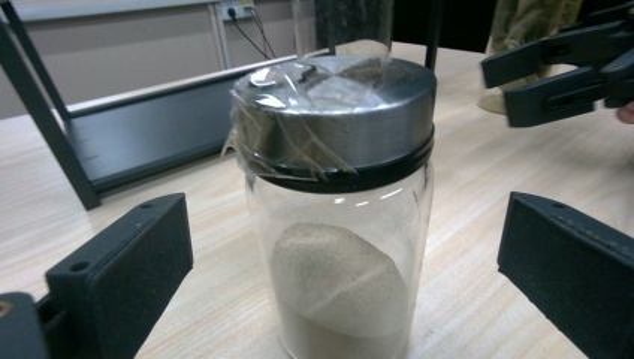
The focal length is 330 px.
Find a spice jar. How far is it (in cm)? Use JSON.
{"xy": [334, 133], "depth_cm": 6.8}
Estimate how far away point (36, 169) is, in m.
0.28
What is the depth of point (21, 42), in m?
0.31
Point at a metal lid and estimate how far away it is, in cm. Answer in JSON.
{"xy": [334, 114], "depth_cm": 6.7}
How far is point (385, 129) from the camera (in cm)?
7.0
